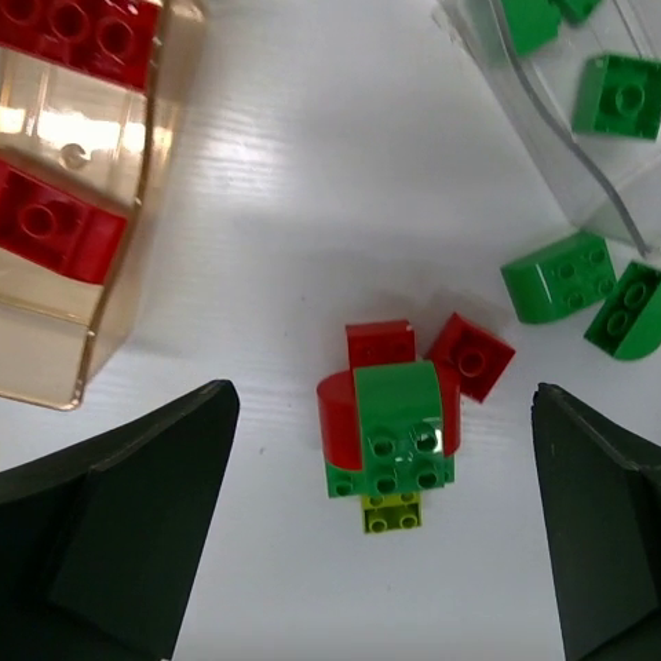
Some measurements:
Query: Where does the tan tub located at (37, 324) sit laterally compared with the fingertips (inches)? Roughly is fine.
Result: left by 6 inches
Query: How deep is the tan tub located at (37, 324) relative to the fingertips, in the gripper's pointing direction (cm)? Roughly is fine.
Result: 8 centimeters
